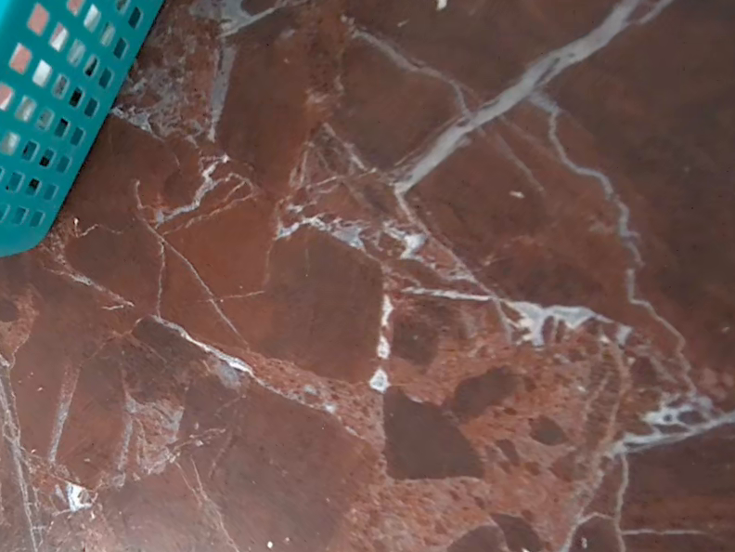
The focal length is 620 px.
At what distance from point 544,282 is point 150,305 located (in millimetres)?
124

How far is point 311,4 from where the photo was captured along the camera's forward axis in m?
0.223

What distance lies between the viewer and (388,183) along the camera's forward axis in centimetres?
21.3

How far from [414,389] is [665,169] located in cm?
8.2

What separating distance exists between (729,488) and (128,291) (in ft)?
0.591

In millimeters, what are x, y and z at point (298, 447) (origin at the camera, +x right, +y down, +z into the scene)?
(-22, 52, 206)

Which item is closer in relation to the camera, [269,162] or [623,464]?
[623,464]

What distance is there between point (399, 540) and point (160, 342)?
3.93 inches

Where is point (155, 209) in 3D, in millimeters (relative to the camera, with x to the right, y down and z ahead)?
(-77, -24, 223)

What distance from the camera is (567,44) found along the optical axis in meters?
0.210

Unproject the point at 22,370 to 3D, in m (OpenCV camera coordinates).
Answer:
(-0.136, 0.035, 0.225)

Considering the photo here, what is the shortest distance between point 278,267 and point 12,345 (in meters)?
0.116

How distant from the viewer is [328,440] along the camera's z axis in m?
0.206

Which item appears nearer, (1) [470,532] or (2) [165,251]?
(1) [470,532]

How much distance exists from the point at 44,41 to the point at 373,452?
0.493 feet

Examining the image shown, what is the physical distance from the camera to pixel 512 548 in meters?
0.195

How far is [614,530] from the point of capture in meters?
0.193

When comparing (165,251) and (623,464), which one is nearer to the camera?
(623,464)

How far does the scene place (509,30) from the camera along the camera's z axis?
0.213 meters

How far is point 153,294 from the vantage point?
220 millimetres

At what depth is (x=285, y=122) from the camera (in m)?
0.220
